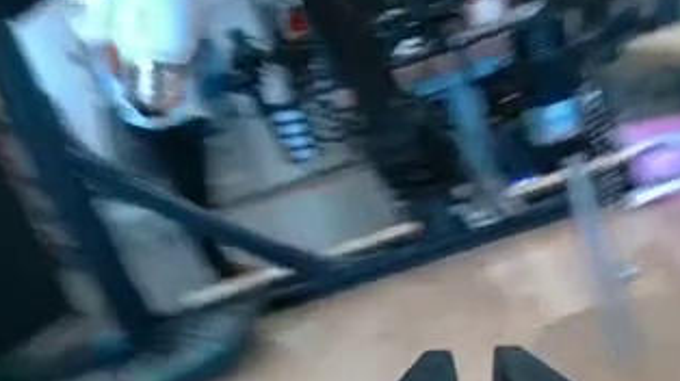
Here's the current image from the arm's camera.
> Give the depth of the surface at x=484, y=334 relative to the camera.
Around 0.552 meters.
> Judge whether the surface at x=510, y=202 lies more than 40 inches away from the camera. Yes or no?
No.
